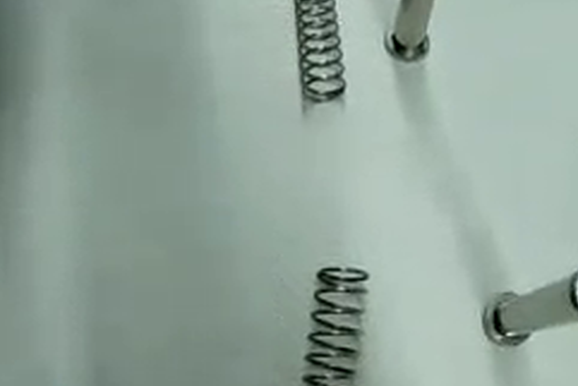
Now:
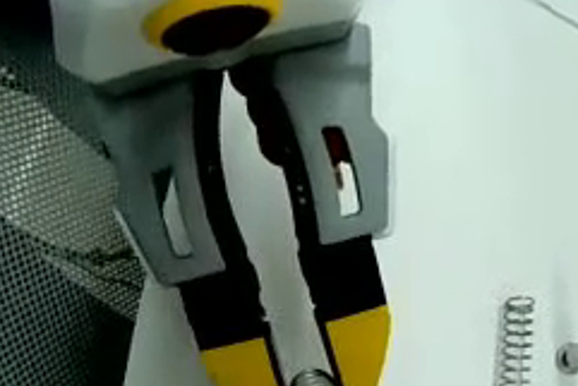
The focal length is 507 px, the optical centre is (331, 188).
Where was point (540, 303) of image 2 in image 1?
out of view
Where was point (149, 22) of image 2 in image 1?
moved
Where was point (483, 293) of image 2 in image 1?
out of view
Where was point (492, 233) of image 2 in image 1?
out of view
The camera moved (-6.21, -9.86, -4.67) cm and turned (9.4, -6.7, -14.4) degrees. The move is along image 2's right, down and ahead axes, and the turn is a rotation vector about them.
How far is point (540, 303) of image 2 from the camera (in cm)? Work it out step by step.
Match in image 1: out of view, so can't triangulate
Depth by eye ≈ 24.6 cm
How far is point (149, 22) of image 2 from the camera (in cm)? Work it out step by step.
Match in image 1: it moved, so can't triangulate
Depth by eye ≈ 8.4 cm
